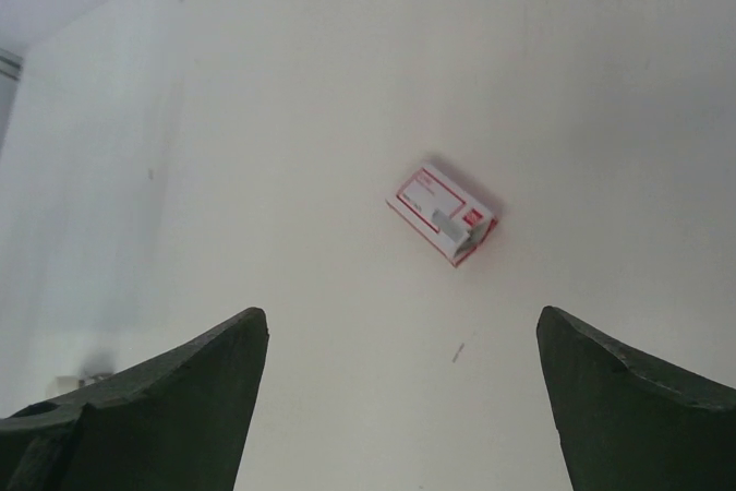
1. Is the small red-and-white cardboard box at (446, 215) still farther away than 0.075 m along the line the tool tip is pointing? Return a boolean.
true
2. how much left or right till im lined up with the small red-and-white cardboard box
The lateral shift required before the jaws line up with the small red-and-white cardboard box is 0.03 m right.
